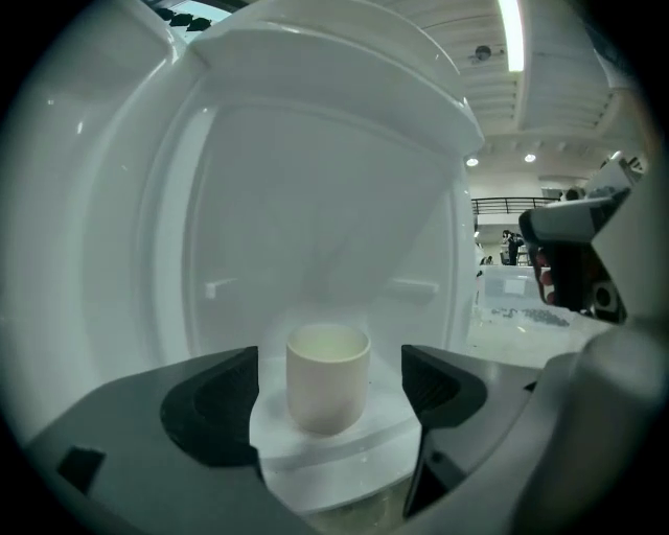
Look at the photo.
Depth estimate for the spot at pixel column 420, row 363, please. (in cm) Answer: 6.0
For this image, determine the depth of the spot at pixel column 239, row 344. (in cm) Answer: 26.8
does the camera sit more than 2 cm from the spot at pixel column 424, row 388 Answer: yes
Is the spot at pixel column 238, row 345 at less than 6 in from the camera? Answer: no
